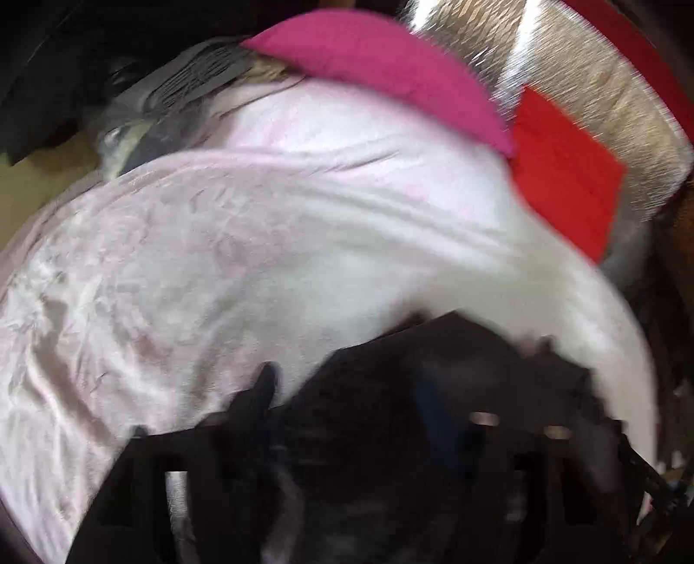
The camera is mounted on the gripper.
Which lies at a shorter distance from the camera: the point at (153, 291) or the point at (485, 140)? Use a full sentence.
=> Looking at the point at (153, 291) and the point at (485, 140), what sits nearer the lens is the point at (153, 291).
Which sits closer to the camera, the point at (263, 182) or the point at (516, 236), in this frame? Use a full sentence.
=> For the point at (263, 182) versus the point at (516, 236), closer to the camera is the point at (263, 182).
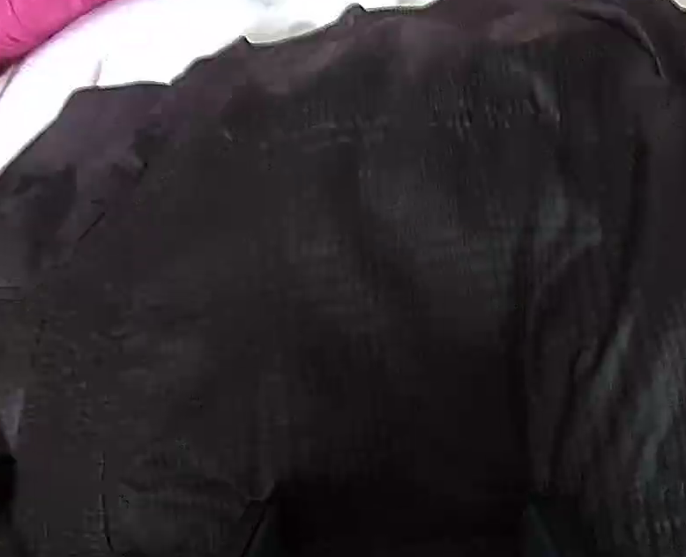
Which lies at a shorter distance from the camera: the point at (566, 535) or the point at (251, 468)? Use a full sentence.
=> Looking at the point at (566, 535) and the point at (251, 468), what sits nearer the lens is the point at (566, 535).
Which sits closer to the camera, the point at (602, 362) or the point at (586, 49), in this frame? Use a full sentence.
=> For the point at (602, 362) versus the point at (586, 49), closer to the camera is the point at (602, 362).
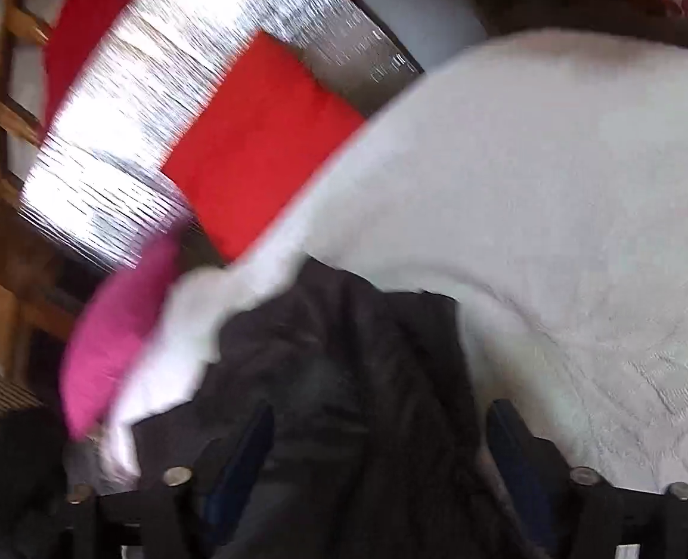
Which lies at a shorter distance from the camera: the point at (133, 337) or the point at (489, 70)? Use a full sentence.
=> Looking at the point at (133, 337) and the point at (489, 70), what sits nearer the lens is the point at (489, 70).
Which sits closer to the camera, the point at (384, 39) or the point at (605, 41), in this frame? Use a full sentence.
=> For the point at (384, 39) versus the point at (605, 41), closer to the camera is the point at (605, 41).
